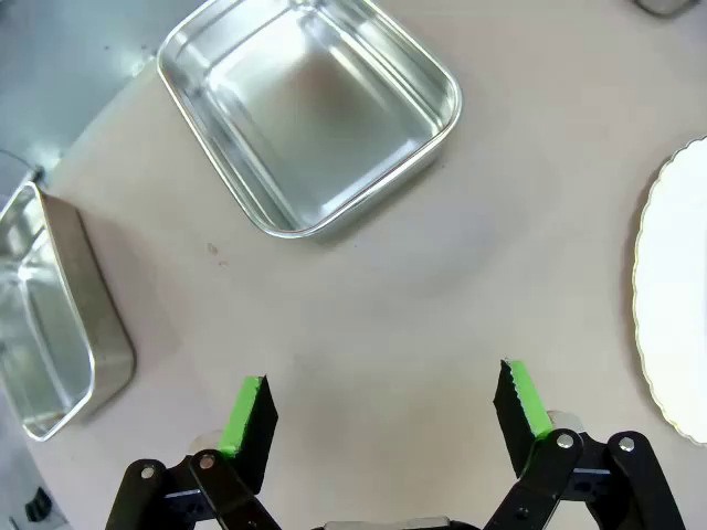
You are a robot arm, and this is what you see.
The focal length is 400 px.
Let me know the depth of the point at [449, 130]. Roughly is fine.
18 cm
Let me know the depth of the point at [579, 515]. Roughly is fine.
20 cm
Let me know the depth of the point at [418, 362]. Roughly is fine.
23 cm
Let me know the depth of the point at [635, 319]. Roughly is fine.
20 cm
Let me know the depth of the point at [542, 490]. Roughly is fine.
7 cm
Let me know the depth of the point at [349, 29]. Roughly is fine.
24 cm
